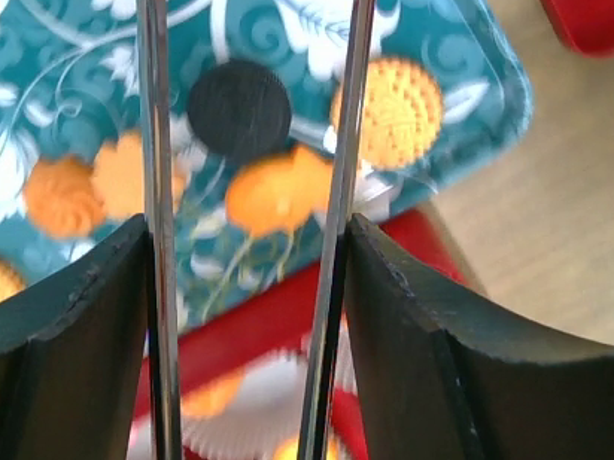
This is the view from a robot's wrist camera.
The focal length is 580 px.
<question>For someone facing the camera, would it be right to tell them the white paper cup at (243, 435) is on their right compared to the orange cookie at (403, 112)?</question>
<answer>yes</answer>
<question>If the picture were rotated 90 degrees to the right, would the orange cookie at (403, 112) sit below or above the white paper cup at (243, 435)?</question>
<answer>below</answer>
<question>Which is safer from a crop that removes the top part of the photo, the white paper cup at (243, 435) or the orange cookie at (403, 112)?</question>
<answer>the white paper cup</answer>
